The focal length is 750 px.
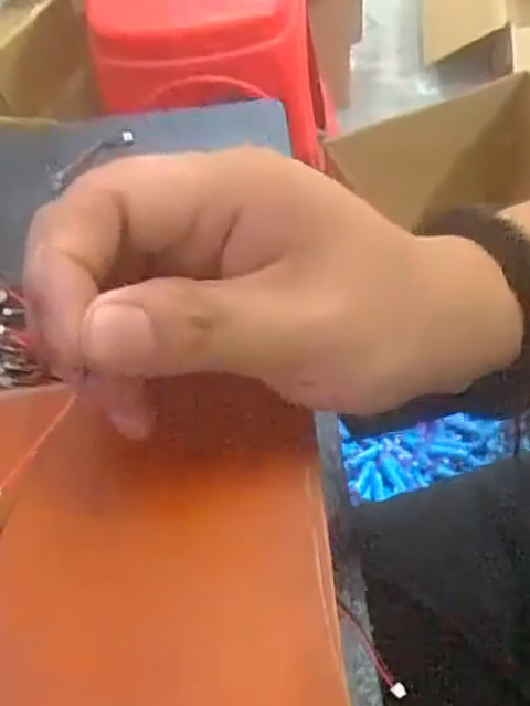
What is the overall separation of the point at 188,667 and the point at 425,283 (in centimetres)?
12.7

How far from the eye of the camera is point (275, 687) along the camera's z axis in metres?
0.197

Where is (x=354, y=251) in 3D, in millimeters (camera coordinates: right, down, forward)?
(23, -25, 198)

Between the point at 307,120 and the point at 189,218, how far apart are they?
96.6cm

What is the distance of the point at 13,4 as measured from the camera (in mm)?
1155

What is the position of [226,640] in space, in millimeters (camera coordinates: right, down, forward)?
(-11, 82, 203)

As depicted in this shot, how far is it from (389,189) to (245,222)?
38.64 inches

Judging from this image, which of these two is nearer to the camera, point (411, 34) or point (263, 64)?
point (263, 64)

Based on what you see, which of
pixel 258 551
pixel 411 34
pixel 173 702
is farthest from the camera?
pixel 411 34

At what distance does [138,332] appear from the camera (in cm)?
18.1

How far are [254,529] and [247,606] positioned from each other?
0.074ft

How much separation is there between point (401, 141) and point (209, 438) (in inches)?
37.63

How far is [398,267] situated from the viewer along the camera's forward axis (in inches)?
8.21

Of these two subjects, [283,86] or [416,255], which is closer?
[416,255]

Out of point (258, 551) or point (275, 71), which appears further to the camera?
point (275, 71)

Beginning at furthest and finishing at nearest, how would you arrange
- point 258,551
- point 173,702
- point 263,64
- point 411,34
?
point 411,34
point 263,64
point 258,551
point 173,702

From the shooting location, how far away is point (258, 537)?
0.216 meters

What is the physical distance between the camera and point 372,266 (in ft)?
0.661

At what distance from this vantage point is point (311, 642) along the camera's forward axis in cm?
20.3

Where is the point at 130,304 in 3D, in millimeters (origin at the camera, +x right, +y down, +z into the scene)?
(-31, -10, 182)

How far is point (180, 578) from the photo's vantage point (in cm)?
21.0

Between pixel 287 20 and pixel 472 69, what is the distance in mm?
526

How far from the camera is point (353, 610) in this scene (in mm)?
301
